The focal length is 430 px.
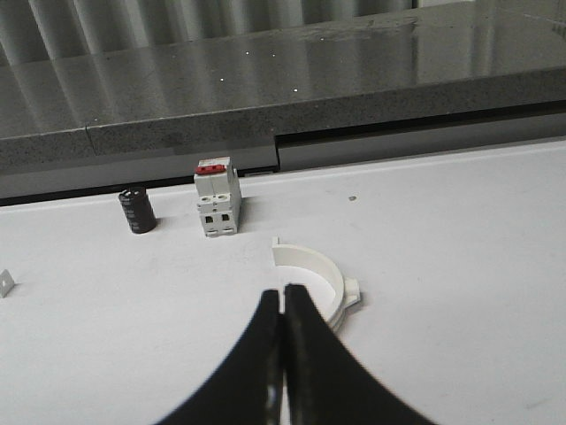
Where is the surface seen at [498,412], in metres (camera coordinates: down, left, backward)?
(0.125, -0.130, -0.262)

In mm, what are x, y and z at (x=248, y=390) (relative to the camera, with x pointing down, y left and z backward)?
(30, 5, -69)

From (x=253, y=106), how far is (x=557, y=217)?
0.345 m

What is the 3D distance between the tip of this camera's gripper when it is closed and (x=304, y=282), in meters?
0.275

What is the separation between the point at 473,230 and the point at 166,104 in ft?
1.349

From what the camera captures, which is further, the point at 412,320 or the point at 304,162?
the point at 304,162

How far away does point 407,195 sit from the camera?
1.611 feet

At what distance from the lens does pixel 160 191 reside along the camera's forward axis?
1.913ft

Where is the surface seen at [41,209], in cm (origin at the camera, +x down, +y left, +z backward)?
(0.9, 31.8, -58.6)

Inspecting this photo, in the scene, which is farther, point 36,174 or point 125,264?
point 36,174

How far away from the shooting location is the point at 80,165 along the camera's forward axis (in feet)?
1.921

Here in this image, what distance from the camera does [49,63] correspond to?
1.012 m

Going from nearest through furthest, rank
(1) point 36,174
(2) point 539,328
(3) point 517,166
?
(2) point 539,328, (3) point 517,166, (1) point 36,174

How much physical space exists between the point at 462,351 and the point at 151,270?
0.287 m

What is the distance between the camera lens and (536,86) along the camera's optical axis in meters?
0.515

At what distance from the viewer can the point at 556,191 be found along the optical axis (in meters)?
0.459

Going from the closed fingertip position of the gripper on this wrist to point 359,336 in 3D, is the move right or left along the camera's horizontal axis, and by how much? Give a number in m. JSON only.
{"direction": "right", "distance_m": 0.056}

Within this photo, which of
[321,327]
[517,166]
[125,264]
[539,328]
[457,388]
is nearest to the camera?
[321,327]

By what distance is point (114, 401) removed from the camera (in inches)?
12.05

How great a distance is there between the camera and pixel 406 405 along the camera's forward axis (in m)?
0.065

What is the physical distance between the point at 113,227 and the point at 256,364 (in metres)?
0.478

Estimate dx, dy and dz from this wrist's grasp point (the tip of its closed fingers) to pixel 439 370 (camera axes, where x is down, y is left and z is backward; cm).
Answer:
(8.0, -10.4, -17.6)

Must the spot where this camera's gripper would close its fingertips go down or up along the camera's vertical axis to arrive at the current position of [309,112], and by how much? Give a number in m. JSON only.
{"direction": "up", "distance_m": 0.141}

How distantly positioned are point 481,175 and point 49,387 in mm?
474

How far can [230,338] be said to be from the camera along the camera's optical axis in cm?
34.2

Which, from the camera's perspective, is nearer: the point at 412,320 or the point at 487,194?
the point at 412,320

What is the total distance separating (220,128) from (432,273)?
0.305 meters
